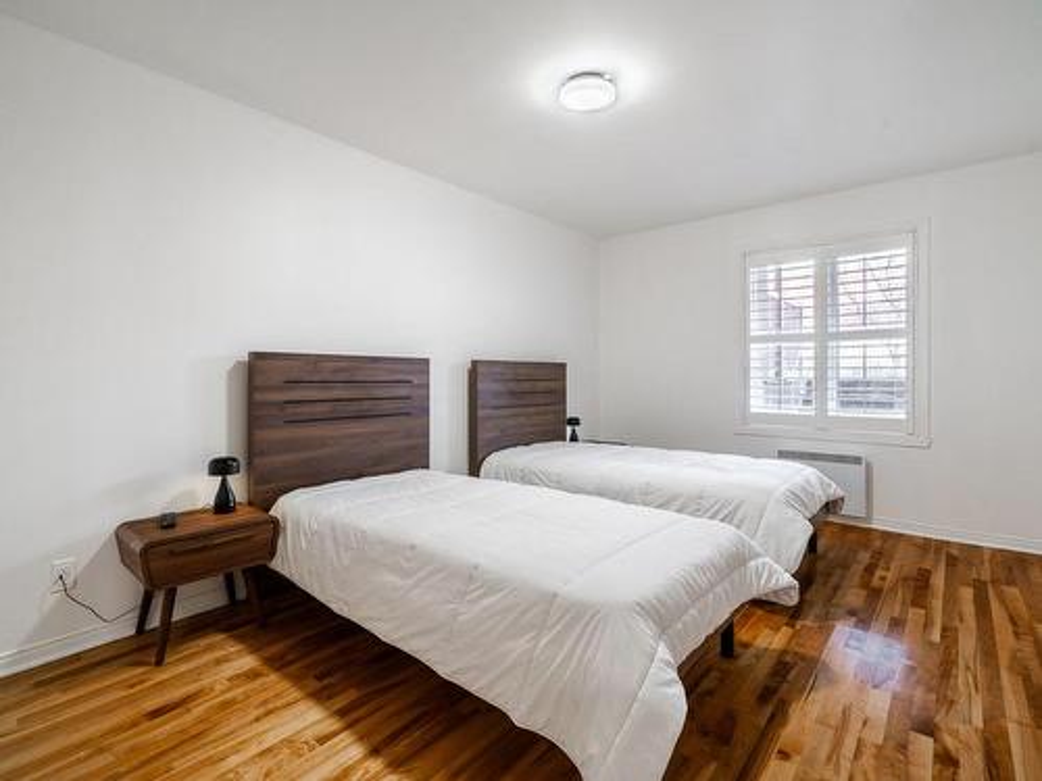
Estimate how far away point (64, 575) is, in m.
2.148
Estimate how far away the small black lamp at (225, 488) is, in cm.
241.8
